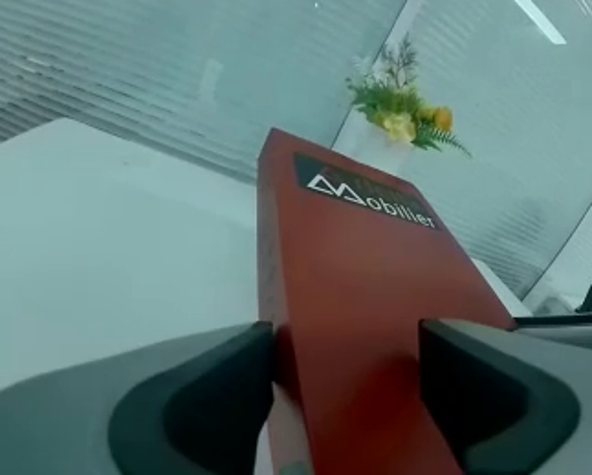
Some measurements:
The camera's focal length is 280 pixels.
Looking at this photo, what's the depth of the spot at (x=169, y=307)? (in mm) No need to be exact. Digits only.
290
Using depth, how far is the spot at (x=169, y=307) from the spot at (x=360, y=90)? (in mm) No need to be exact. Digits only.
374
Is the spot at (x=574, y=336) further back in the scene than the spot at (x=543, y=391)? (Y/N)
Y
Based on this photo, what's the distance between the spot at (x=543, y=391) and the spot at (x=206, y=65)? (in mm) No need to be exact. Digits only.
601
